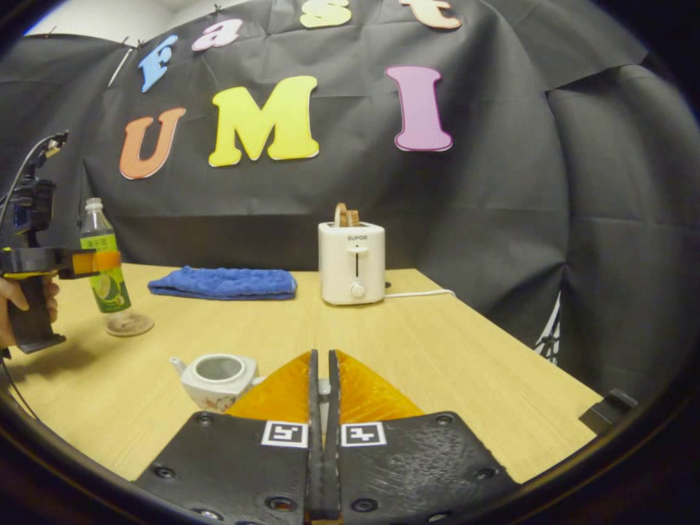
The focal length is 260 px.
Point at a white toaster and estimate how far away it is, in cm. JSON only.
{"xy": [352, 262], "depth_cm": 48.9}
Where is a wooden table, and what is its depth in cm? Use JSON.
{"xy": [439, 361], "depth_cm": 27.7}
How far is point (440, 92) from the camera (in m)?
0.61
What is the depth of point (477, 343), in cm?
30.5
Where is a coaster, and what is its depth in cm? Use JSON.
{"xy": [130, 325], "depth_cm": 32.2}
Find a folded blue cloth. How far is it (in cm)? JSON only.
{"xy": [224, 283], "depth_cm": 56.0}
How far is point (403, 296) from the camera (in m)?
0.54
